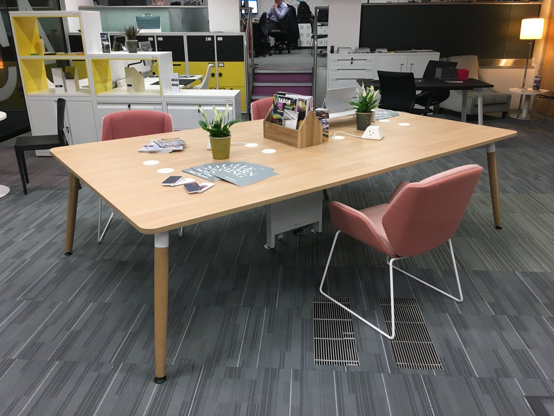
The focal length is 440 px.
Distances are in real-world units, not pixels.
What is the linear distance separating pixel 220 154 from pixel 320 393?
1.41 metres

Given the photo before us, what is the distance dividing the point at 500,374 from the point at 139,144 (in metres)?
2.48

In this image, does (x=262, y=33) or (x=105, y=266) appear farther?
(x=262, y=33)

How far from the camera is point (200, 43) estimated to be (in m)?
7.91

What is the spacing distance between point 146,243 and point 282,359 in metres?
1.63

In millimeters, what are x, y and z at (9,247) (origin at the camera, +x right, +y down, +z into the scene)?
(-1975, 288, 3260)

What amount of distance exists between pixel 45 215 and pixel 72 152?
134cm

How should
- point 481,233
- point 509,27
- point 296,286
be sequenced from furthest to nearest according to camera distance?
1. point 509,27
2. point 481,233
3. point 296,286

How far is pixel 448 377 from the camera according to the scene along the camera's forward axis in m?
2.05

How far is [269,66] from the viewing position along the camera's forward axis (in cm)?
927

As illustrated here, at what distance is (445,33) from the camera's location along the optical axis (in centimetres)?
852

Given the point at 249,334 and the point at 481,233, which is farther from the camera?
the point at 481,233

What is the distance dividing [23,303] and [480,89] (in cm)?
583

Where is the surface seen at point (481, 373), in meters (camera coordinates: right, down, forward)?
(0.96, 0.78, 2.07)

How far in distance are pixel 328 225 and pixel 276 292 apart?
1082 millimetres

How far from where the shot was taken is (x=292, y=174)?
2.36 metres

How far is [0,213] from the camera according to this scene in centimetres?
386

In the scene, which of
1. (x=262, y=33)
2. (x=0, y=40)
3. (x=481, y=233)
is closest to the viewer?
(x=481, y=233)

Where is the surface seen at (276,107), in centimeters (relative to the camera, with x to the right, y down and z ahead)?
(0, -69, 304)

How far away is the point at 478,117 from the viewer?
601 cm

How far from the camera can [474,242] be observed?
335 centimetres

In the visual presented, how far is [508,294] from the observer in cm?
269

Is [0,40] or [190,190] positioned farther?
[0,40]
